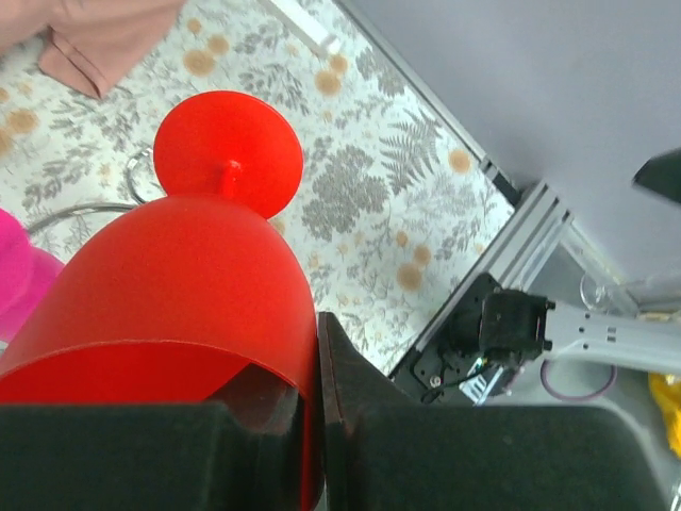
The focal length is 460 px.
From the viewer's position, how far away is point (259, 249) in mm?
121

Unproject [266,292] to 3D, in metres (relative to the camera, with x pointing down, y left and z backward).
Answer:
(0.009, 0.018, -0.107)

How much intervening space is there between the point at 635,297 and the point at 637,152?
0.917ft

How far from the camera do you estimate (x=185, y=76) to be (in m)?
0.585

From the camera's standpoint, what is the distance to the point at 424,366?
61.7cm

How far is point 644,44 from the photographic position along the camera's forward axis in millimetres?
561

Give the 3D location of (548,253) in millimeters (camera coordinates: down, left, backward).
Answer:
(-2, -339, -759)

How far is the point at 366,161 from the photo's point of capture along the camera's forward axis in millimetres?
664

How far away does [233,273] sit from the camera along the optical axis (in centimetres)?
10.6

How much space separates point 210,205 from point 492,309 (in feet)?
1.551

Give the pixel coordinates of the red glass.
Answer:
[178, 276]

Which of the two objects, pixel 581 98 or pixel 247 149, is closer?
pixel 247 149

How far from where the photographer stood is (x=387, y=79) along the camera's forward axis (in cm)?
71.3

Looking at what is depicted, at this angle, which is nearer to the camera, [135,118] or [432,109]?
[135,118]

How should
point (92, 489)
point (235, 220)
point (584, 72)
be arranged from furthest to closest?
point (584, 72) → point (235, 220) → point (92, 489)

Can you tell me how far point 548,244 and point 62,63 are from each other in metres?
0.739

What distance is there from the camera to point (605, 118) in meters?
0.649

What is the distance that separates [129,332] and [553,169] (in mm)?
793
